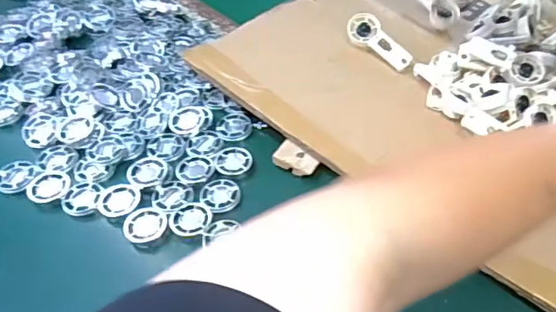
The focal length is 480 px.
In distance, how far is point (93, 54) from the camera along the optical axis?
665 mm

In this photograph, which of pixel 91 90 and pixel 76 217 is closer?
pixel 76 217

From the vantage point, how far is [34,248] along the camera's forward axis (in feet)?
1.628

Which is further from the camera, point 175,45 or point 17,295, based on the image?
point 175,45

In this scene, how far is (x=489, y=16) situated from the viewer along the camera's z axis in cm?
64.3

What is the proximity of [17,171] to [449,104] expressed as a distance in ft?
1.563

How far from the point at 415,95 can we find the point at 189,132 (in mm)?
267

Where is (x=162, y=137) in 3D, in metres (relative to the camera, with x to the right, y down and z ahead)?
(-0.127, -0.019, 0.571)

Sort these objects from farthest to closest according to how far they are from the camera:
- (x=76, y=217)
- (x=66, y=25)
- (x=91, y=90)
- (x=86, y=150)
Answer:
(x=66, y=25), (x=91, y=90), (x=86, y=150), (x=76, y=217)

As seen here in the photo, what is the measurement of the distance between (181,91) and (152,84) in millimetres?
34

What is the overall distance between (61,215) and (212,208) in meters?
0.153

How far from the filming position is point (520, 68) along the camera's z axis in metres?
0.543

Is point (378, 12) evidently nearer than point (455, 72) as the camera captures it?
No

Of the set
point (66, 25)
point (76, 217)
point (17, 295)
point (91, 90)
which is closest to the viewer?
point (17, 295)

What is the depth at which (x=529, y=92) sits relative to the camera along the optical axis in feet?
1.730

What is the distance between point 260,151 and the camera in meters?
0.556

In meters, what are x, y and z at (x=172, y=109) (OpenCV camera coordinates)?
(-0.118, -0.053, 0.590)

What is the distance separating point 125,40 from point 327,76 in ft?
0.917

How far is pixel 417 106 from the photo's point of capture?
1.825 feet

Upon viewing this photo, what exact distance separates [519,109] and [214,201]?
358 millimetres

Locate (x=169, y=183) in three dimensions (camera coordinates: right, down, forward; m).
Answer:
(-0.109, 0.030, 0.522)

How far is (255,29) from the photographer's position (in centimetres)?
64.5

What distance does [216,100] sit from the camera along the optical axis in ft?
1.976
